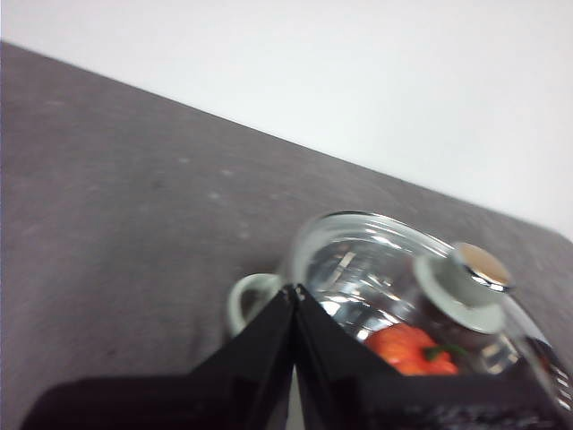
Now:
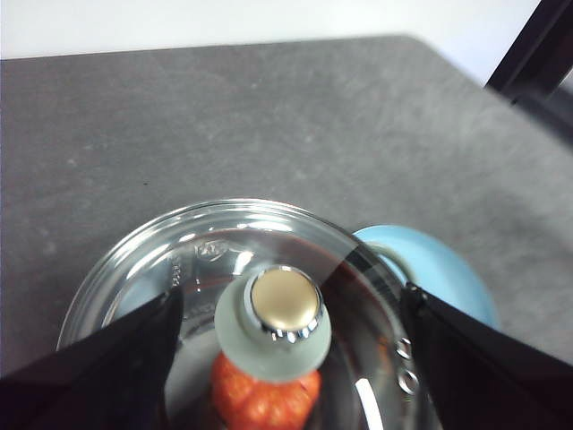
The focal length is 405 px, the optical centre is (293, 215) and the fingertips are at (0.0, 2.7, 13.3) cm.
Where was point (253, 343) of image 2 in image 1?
[448, 292]
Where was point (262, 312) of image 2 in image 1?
[469, 261]
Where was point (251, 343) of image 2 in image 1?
[446, 291]
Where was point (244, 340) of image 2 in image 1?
[440, 288]
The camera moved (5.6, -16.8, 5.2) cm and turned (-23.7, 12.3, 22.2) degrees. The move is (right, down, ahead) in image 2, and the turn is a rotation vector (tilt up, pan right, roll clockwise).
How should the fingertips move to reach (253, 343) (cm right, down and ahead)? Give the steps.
In image 1: (448, 292)
Lens distortion: small
Without the rotation = (448, 292) rotated by (23.7, -12.3, -22.2) degrees = (344, 79)
Parallax in y = 79 - 343 = -264 px
Pixels from centre = 79 - 215 = -136 px
Depth = (focal length × move down - pixels from centre × move ahead) / parallax = (405 × (-16.8) - (-136) × 5.2) / (-264) = (-6804 - (-707.2)) / (-264) = -6096.8 / (-264) = 23.1 cm
Right of the camera = (x - centre x) × depth / focal length = (253 - 293) × 23.1 / 405 = -2.3 cm
Down from the camera = (y - centre y) × depth / focal length = (343 - 215) × 23.1 / 405 = 7.3 cm
From the fingertips = (right, down, depth) - fingertips = (-2.3, 7.3, 23.1) - (0.0, 2.7, 13.3) = (-2.3, 4.6, 9.8) cm
Would the fingertips close on that exact spot? no
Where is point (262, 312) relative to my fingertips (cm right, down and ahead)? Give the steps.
In image 1: (469, 261)
Lens distortion: small
Without the rotation = (469, 261) rotated by (23.7, -12.3, -22.2) degrees = (354, 41)
Parallax in y = 41 - 312 = -271 px
Pixels from centre = 41 - 215 = -174 px
Depth = (focal length × move down - pixels from centre × move ahead) / parallax = (405 × (-16.8) - (-174) × 5.2) / (-271) = (-6804 - (-904.8)) / (-271) = -5899.2 / (-271) = 21.8 cm
Right of the camera = (x - centre x) × depth / focal length = (262 - 293) × 21.8 / 405 = -1.7 cm
Down from the camera = (y - centre y) × depth / focal length = (312 - 215) × 21.8 / 405 = 5.2 cm
From the fingertips = (right, down, depth) - fingertips = (-1.7, 5.2, 21.8) - (0.0, 2.7, 13.3) = (-1.7, 2.5, 8.5) cm
Would the fingertips close on that exact spot? no
